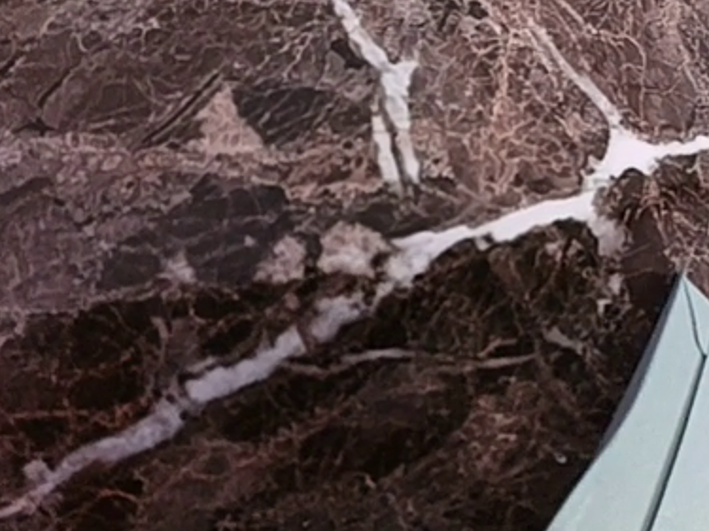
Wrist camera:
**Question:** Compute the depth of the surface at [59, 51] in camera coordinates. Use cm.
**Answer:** Looks like 11.9 centimeters.

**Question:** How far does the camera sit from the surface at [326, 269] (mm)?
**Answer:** 127 millimeters or so.

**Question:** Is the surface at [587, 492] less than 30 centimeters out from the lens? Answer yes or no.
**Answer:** Yes

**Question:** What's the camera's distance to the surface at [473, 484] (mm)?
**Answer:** 127 millimeters from the camera.

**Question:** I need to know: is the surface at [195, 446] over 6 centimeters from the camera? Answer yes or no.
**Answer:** Yes

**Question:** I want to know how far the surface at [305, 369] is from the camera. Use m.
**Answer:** Close to 0.122 meters.

